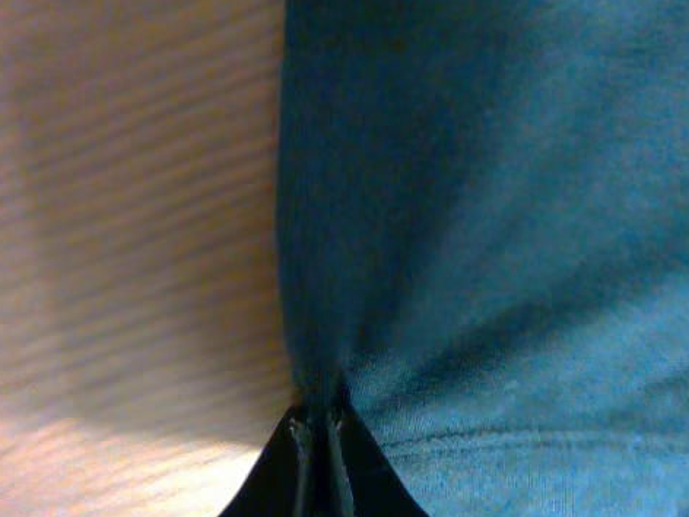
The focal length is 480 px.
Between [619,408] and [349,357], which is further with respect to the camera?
[619,408]

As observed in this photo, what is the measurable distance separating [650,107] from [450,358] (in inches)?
2.29

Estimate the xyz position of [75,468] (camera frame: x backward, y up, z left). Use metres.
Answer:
(-0.096, -0.044, 0.057)

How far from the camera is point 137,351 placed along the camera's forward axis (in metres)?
0.088

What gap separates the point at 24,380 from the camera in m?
0.089

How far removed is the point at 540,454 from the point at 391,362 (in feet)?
0.155

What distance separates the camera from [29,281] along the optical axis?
0.273ft

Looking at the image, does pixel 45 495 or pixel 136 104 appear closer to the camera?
pixel 136 104

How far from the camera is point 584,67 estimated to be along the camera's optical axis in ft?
0.267

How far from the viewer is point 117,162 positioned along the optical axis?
7.8 cm

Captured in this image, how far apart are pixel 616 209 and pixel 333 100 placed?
59 mm

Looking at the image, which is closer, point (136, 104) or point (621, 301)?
point (136, 104)

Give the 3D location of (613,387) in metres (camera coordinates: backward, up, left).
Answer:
(-0.108, -0.029, -0.060)

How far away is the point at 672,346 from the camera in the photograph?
0.107 metres

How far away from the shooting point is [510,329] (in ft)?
0.313

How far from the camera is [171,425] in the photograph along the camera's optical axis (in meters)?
0.094

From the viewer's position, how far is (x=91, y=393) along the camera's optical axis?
0.091m

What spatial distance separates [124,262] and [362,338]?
0.150 ft

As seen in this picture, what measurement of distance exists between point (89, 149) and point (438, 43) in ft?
0.195

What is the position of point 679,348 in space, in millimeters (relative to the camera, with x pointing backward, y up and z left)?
(-108, -20, -74)
